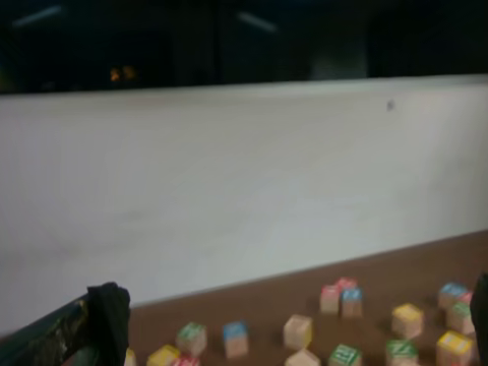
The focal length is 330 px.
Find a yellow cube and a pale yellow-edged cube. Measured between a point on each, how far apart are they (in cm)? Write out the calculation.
Yellow cube: at (170, 352), depth ≈ 43.5 cm
Pale yellow-edged cube: at (407, 314), depth ≈ 48.0 cm
Offset in the image plane ≈ 33.2 cm
Depth offset = 48.0 − 43.5 = 4.5 cm
Straight-line distance = √(offset in the image plane² + depth offset²) = √(33.2² + 4.5²) = 33.5 cm
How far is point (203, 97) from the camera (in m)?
0.59
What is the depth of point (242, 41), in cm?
63.4
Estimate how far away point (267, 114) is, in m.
0.63
